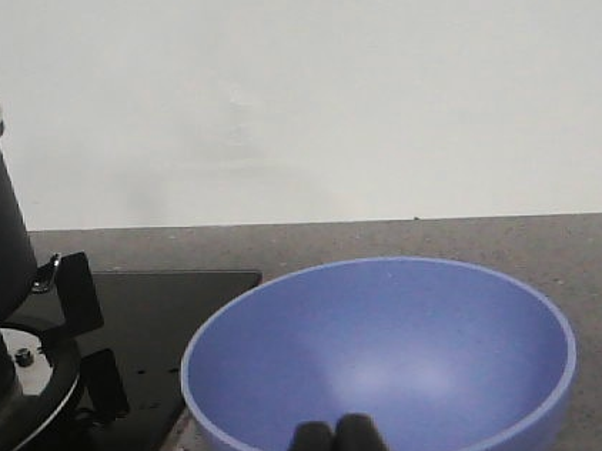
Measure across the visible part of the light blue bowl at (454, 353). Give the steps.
Physical span ≈ 14.0 cm
Opposite edges: (184, 356), (562, 413)
Apparent span = √((562 − 184)² + (413 − 356)²) = 382 px
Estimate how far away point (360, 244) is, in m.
0.54
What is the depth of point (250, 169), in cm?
58.4
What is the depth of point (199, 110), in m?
0.57
